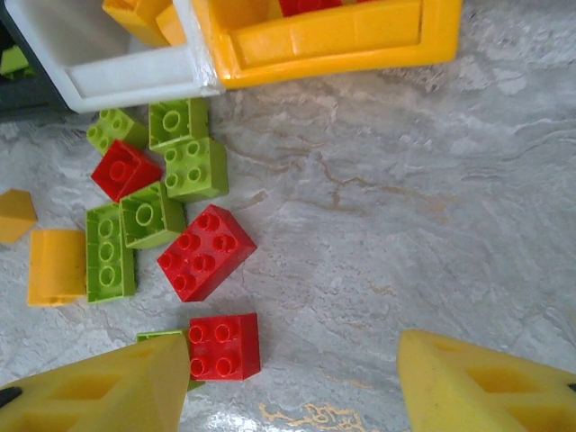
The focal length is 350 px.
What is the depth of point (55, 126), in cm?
29.2
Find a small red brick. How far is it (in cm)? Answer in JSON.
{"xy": [223, 346], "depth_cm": 17.9}
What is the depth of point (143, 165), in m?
0.218
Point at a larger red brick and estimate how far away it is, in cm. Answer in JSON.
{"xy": [207, 253], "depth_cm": 19.3}
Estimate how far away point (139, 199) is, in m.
0.219
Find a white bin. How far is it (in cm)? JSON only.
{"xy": [126, 76], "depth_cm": 21.3}
